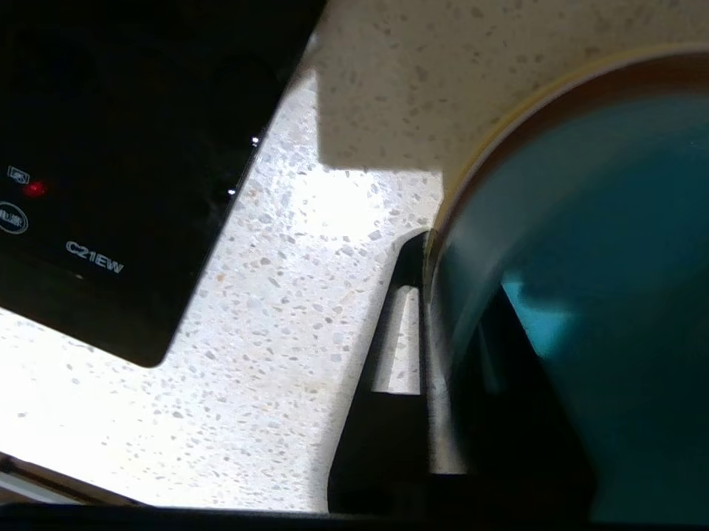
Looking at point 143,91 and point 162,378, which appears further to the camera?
point 162,378

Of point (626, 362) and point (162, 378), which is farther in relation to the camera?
point (162, 378)

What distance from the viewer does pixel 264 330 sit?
0.216 m

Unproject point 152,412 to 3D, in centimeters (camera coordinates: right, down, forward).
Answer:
(-9.8, 7.2, 24.2)

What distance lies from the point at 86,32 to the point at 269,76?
0.193 feet

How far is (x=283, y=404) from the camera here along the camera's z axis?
23.4 cm

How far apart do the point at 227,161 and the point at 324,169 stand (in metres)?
0.035

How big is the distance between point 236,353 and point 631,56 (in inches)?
7.70

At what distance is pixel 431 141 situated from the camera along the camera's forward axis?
174mm

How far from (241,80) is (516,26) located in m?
0.094

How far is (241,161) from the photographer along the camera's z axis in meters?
0.179

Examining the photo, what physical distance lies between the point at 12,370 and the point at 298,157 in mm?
173

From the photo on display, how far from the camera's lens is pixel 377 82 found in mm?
166

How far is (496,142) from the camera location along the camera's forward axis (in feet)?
0.566

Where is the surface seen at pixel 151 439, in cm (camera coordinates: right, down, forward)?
(-10.2, 8.8, 25.0)

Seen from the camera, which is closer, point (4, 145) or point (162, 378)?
point (4, 145)

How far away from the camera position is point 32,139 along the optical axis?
17.8cm

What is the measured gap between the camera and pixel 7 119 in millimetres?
175

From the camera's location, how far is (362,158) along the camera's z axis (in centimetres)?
17.9

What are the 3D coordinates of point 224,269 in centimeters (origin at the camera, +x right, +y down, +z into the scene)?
(-5.3, 0.2, 20.3)

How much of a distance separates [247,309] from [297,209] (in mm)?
52
